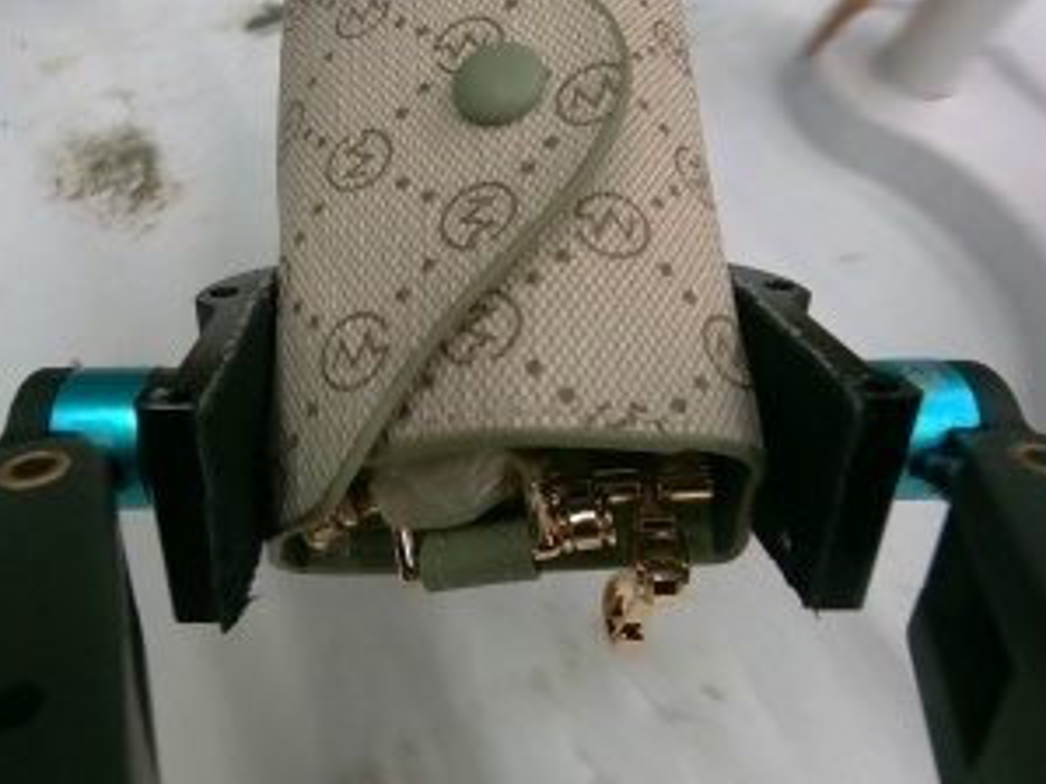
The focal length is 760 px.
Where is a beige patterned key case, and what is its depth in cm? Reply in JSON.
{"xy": [509, 320], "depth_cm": 8.2}
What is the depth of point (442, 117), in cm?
9.2
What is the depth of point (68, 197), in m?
0.174
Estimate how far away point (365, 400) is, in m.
0.083
